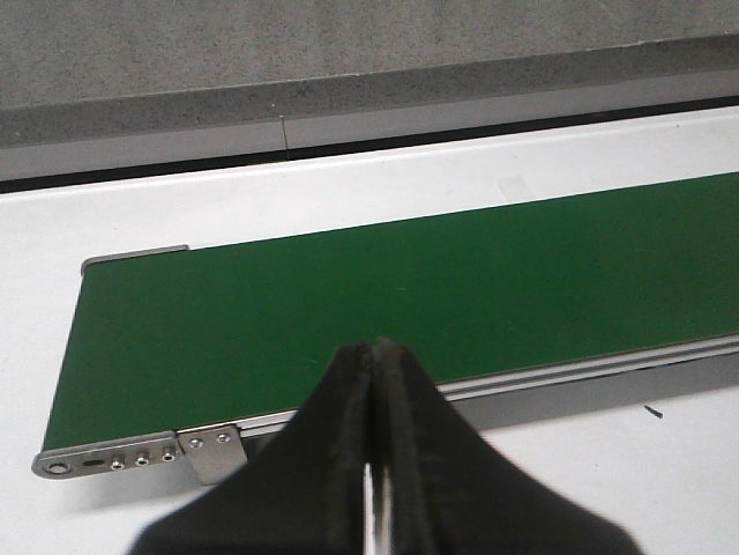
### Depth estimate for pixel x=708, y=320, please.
Pixel x=708, y=320 sits about 14.5 in away.

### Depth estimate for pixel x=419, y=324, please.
Pixel x=419, y=324 sits about 14.8 in away.

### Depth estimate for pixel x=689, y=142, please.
Pixel x=689, y=142 sits about 24.3 in away.

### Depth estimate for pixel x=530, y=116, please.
Pixel x=530, y=116 sits about 25.1 in away.

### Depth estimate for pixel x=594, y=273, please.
Pixel x=594, y=273 sits about 15.8 in away.

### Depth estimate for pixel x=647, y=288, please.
Pixel x=647, y=288 sits about 15.4 in away.

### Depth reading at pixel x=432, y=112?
Pixel x=432, y=112 sits about 24.1 in away.

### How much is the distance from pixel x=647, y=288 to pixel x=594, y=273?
I'd say 1.4 in.

